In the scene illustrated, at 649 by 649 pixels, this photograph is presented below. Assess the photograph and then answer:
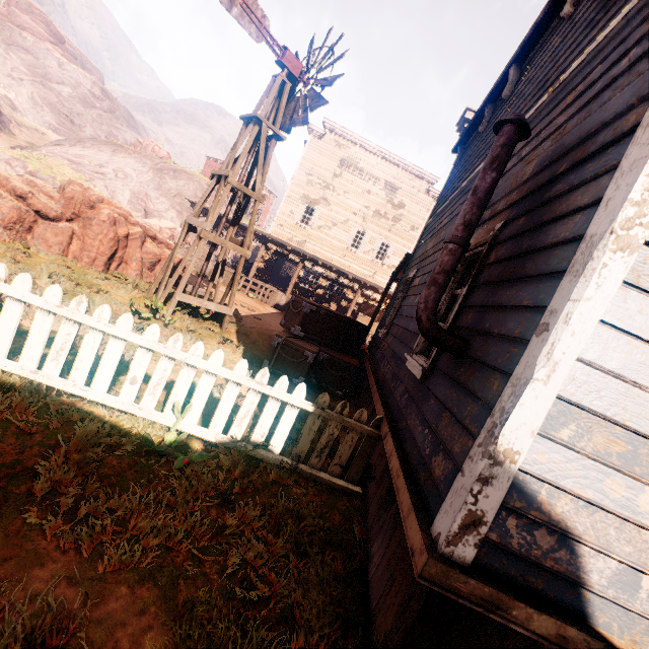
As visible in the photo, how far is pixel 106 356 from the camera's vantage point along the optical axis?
11.2 feet

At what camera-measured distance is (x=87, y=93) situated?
56.5m

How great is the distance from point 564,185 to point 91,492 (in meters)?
4.16

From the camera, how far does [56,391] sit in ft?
11.3

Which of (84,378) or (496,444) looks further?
(84,378)

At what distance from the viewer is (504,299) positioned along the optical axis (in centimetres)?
236

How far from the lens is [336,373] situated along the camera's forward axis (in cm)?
765

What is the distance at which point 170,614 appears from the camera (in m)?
1.94

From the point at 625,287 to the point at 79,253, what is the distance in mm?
11002

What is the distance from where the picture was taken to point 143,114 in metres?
79.2

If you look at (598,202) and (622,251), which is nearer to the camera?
(622,251)

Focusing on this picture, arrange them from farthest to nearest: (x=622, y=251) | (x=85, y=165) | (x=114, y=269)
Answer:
(x=85, y=165) > (x=114, y=269) > (x=622, y=251)

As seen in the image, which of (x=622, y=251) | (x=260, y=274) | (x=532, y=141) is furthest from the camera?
(x=260, y=274)

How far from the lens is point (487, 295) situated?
2715 mm

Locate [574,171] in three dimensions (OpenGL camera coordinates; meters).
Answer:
(1.71, 1.05, -2.22)

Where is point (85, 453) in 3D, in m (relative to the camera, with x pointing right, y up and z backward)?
(-1.87, -1.01, -2.54)

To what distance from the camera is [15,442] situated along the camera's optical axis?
2670 millimetres

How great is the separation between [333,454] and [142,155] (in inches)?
1634

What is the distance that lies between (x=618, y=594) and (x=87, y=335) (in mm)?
4510

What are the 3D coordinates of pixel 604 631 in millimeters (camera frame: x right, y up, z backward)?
(1480, -1619, -1713)

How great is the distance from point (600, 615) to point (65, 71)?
82.4 m

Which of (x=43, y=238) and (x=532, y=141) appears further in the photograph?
(x=43, y=238)

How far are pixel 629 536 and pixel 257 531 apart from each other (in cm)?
259
